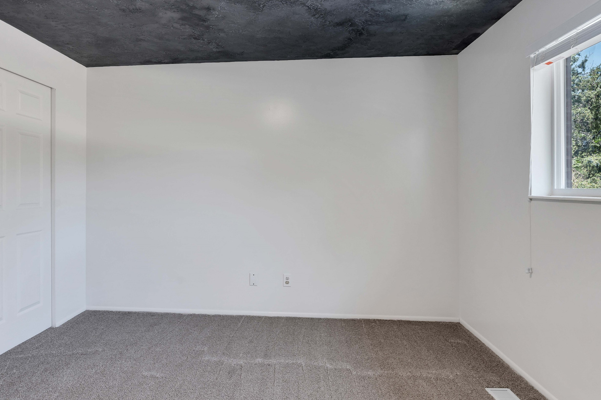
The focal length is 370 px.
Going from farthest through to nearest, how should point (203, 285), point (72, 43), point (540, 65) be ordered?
1. point (203, 285)
2. point (72, 43)
3. point (540, 65)

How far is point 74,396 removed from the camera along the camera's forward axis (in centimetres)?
197

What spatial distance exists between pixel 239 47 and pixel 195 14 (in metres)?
0.67

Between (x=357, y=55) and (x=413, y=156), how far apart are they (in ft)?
3.50

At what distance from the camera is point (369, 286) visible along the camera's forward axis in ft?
11.6

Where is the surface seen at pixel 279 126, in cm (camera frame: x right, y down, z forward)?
(-22, -70, 351)

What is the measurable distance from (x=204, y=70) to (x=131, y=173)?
4.10 ft

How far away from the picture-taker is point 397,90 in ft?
11.6

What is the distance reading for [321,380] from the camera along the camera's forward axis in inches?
91.9

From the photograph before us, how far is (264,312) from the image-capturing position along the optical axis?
3513 mm

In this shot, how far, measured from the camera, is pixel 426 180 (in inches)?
139

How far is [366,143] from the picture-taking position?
3521 mm

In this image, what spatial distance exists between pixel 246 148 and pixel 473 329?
253cm

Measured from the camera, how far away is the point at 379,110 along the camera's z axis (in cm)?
352

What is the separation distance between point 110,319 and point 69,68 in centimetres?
237

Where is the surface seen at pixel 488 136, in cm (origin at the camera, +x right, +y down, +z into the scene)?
(140, -48, 297)

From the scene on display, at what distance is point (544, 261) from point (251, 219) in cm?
224

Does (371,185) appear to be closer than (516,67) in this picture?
No

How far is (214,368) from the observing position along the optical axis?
2.40m

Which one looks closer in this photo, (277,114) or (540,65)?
(540,65)

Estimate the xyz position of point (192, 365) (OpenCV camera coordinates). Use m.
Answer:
(-0.75, 1.14, 2.43)

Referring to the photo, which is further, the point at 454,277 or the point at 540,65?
the point at 454,277

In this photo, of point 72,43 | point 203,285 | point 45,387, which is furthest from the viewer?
point 203,285
